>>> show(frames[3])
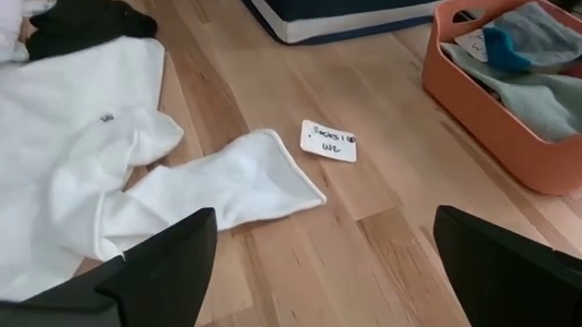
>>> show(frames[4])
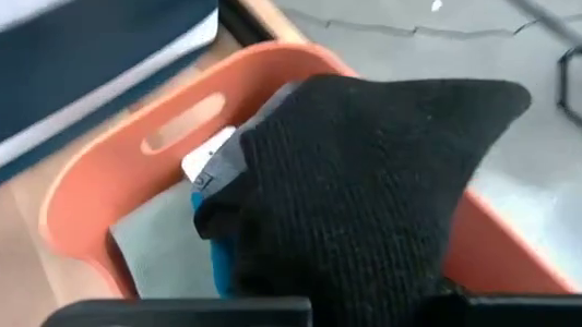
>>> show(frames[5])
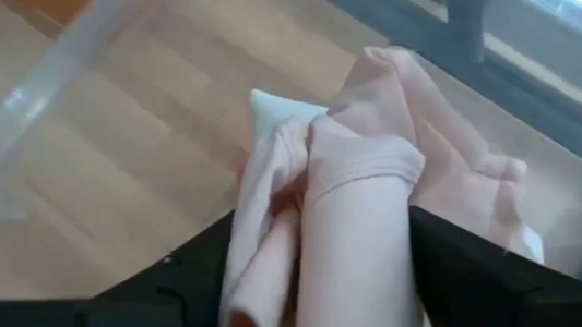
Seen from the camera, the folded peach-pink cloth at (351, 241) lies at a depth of 0.08 m.
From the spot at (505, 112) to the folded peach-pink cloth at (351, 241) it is 0.21 m.
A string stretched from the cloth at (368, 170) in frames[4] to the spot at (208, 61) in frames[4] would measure 0.22 m.
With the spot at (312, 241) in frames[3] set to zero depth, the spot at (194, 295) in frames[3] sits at -0.16 m.
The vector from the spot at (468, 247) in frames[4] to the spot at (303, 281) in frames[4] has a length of 0.11 m.
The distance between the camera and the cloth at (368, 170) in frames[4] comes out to 0.07 m.
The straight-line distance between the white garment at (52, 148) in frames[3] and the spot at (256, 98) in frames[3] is 0.17 m.
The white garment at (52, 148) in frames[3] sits 0.27 m from the camera.
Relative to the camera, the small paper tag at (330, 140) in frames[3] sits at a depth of 0.31 m.
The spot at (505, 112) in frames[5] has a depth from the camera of 0.24 m.
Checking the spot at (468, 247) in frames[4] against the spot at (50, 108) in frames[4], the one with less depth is the spot at (468, 247) in frames[4].
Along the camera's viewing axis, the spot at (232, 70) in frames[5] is 0.25 m out.
